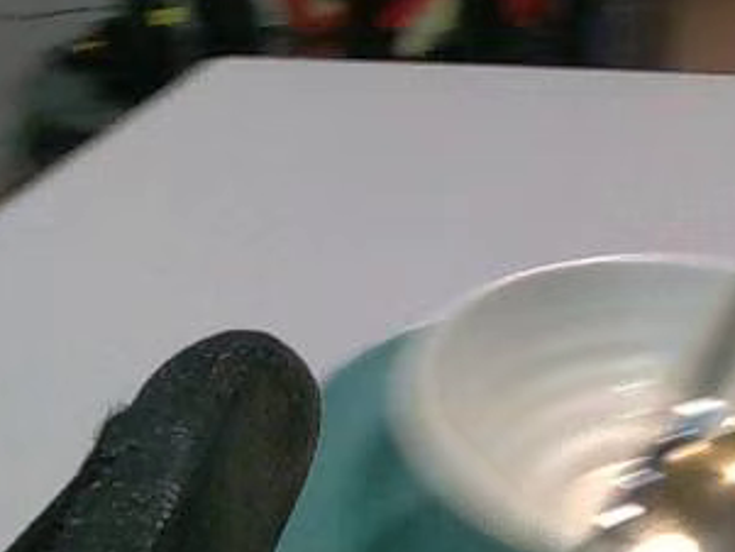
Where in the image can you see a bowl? (614, 423)
